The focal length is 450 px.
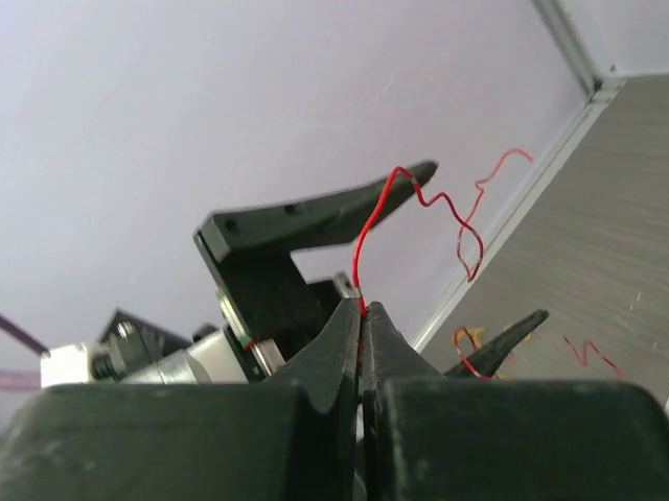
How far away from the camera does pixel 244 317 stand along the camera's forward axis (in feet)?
0.659

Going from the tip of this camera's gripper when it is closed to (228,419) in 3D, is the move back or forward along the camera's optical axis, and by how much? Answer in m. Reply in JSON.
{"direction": "back", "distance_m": 0.116}

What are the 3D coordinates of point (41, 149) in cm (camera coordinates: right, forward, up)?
(-34.3, 55.5, 11.8)

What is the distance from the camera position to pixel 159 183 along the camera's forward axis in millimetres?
612

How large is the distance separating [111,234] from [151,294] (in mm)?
98

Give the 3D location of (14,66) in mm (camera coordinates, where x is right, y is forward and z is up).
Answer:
(-352, 525, 204)

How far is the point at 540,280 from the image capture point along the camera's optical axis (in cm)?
64.2

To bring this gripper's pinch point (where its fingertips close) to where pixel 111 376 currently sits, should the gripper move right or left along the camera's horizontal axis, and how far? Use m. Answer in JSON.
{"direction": "left", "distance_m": 0.086}

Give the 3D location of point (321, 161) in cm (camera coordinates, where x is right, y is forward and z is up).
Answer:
(-1.8, 68.5, 13.4)

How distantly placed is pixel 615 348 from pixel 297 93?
52.9 centimetres

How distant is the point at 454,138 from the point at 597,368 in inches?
16.90

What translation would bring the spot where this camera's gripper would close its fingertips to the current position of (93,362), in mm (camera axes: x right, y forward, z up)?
(-93, 16, -20)

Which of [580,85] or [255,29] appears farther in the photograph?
[580,85]

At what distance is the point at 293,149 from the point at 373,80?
16.2 cm

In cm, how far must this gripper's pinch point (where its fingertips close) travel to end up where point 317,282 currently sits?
11.5

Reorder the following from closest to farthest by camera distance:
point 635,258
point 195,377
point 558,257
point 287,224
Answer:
1. point 195,377
2. point 287,224
3. point 635,258
4. point 558,257

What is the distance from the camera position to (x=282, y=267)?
0.230 m

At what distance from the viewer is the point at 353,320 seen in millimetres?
120

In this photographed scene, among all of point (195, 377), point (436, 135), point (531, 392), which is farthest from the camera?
point (436, 135)

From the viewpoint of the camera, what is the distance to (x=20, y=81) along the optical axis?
0.530 metres

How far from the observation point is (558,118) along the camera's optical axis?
2.737 feet

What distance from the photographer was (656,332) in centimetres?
48.3

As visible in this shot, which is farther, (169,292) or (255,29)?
(169,292)

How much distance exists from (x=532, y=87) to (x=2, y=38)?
768 mm

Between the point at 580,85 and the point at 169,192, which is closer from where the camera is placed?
the point at 169,192

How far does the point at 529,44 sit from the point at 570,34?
0.078 meters

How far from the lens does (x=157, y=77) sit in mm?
578
